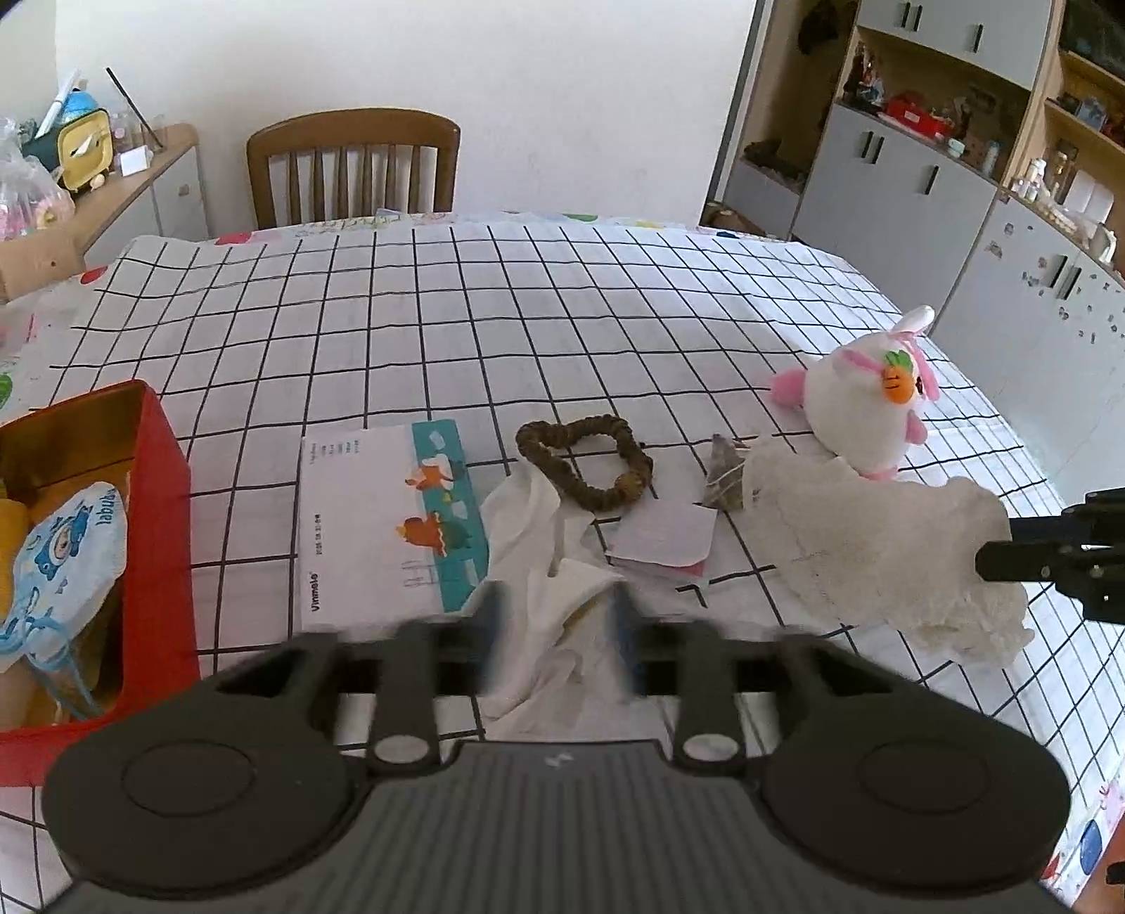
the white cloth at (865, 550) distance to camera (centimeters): 22.0
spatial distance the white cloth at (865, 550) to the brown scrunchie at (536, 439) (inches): 6.9
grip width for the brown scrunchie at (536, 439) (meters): 0.060
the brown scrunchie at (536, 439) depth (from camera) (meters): 0.273
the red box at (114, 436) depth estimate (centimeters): 22.0
